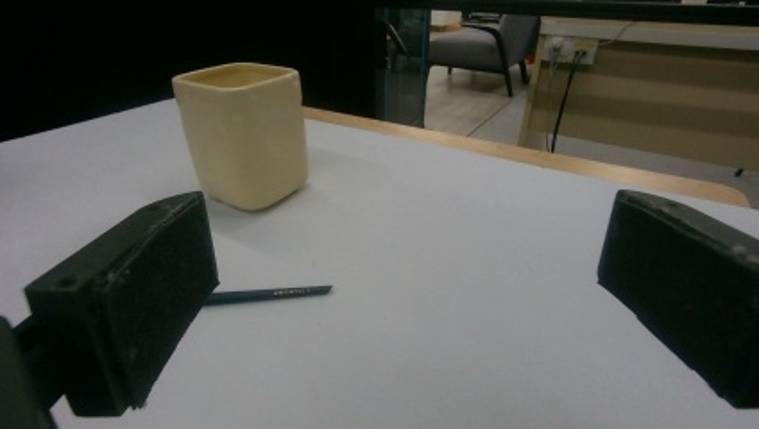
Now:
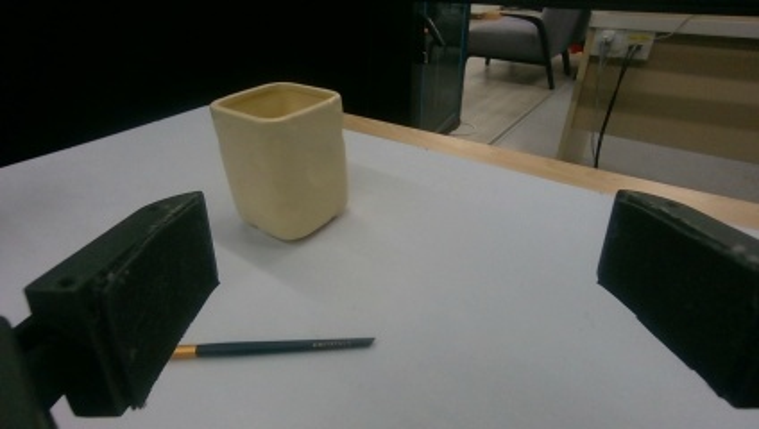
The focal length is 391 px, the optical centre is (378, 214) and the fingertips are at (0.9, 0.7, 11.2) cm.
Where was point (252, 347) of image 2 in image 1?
[216, 297]
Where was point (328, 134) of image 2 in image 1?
[287, 107]
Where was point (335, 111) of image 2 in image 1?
[293, 85]
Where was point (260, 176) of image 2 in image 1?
[222, 144]
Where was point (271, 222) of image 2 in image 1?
[233, 194]
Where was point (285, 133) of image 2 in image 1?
[245, 102]
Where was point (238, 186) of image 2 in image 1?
[201, 158]
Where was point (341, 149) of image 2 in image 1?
[300, 124]
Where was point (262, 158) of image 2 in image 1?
[223, 126]
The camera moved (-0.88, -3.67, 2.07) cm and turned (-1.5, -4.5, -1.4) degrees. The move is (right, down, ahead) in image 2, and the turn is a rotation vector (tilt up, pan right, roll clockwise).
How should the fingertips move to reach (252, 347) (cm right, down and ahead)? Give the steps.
In image 1: (216, 297)
Lens distortion: small
Corrected for the turn = (216, 297) rotated by (1.5, 4.5, 1.4) degrees = (250, 281)
Parallax in y = 281 - 347 = -66 px
Pixels from centre = 281 - 214 = 67 px
Depth = (focal length * move down - pixels from centre * move ahead) / parallax = (391 * (-3.67) - 67 * 2.07) / (-66) = (-1434.97 - 138.69) / (-66) = -1573.66 / (-66) = 23.8 cm
Right of the camera = (x - centre x) * depth / focal length = (252 - 378) * 23.8 / 391 = -7.7 cm
Down from the camera = (y - centre y) * depth / focal length = (347 - 214) * 23.8 / 391 = 8.1 cm
From the fingertips = (right, down, depth) - fingertips = (-7.7, 8.1, 23.8) - (0.9, 0.7, 11.2) = (-8.6, 7.4, 12.6) cm
Is that point where the fingertips would close? no
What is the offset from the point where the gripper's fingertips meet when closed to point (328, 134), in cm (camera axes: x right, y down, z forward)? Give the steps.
In image 1: (287, 107)
Lens distortion: small
Corrected for the turn = (287, 107) rotated by (1.5, 4.5, 1.4) degrees = (321, 96)
Parallax in y = 96 - 134 = -38 px
Pixels from centre = 96 - 214 = -118 px
Depth = (focal length * move down - pixels from centre * move ahead) / parallax = (391 * (-3.67) - (-118) * 2.07) / (-38) = (-1434.97 - (-244.26)) / (-38) = -1190.71 / (-38) = 31.3 cm
Right of the camera = (x - centre x) * depth / focal length = (328 - 378) * 31.3 / 391 = -4.0 cm
Down from the camera = (y - centre y) * depth / focal length = (134 - 214) * 31.3 / 391 = -6.4 cm
From the fingertips = (right, down, depth) - fingertips = (-4.0, -6.4, 31.3) - (0.9, 0.7, 11.2) = (-4.9, -7.1, 20.1) cm
Is that point where the fingertips would close? no
